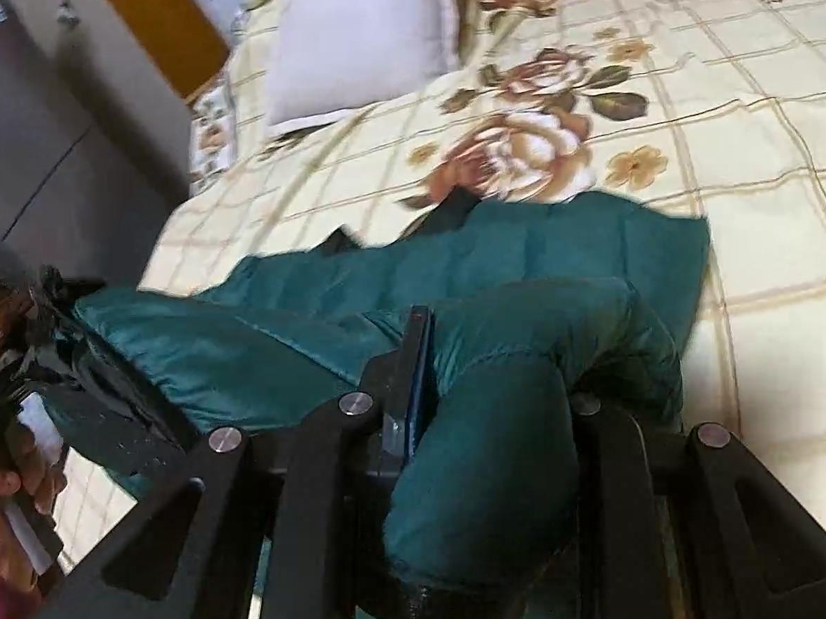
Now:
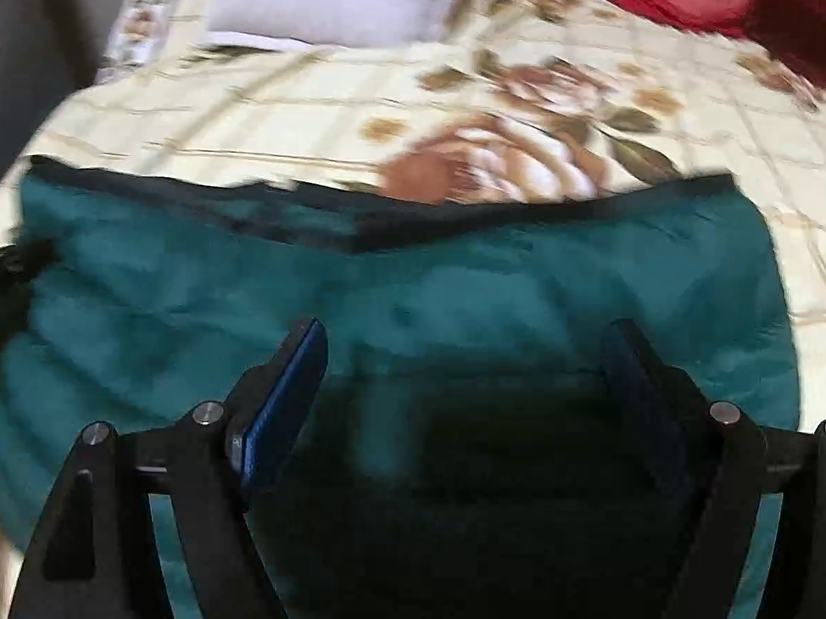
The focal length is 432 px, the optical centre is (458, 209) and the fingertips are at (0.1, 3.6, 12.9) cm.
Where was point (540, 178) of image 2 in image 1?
[538, 148]
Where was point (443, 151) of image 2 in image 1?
[466, 154]
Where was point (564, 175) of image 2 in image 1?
[556, 140]
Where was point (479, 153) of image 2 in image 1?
[492, 145]
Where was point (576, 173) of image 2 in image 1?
[565, 135]
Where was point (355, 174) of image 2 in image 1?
[409, 192]
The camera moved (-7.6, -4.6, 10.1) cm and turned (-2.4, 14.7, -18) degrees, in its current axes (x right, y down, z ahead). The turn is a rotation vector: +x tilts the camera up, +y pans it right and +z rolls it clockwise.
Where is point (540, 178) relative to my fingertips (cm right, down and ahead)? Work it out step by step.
Match in image 1: (538, 148)
Lens distortion: small
Corrected for the turn = (538, 148) rotated by (2.4, -14.7, 18) degrees = (446, 141)
Disparity in x = 446 - 540 = -94 px
Pixels from centre = 446 - 458 = -12 px
Depth = (focal length × move right - pixels from centre × move ahead) / disparity = (432 × (-7.6) - (-12) × 10.1) / (-94) = (-3283.2 - (-121.2)) / (-94) = -3162 / (-94) = 33.6 cm
Right of the camera = (x - centre x) × depth / focal length = (540 - 458) × 33.6 / 432 = 6.4 cm
Down from the camera = (y - centre y) × depth / focal length = (178 - 209) × 33.6 / 432 = -2.4 cm
Offset = (right, down, depth) - fingertips = (6.4, -2.4, 33.6) - (0.1, 3.6, 12.9) = (6.3, -6.0, 20.7) cm
Would the fingertips close on that exact spot? no
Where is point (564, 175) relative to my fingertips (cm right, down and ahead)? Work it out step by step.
Match in image 1: (556, 140)
Lens distortion: small
Corrected for the turn = (556, 140) rotated by (2.4, -14.7, 18) degrees = (464, 140)
Disparity in x = 464 - 564 = -100 px
Pixels from centre = 464 - 458 = 6 px
Depth = (focal length × move right - pixels from centre × move ahead) / disparity = (432 × (-7.6) - 6 × 10.1) / (-100) = (-3283.2 - 60.6) / (-100) = -3343.8 / (-100) = 33.4 cm
Right of the camera ≈ 8.4 cm
Down from the camera ≈ -2.7 cm
Offset = (right, down, depth) - fingertips = (8.4, -2.7, 33.4) - (0.1, 3.6, 12.9) = (8.3, -6.3, 20.5) cm
Would the fingertips close on that exact spot? no
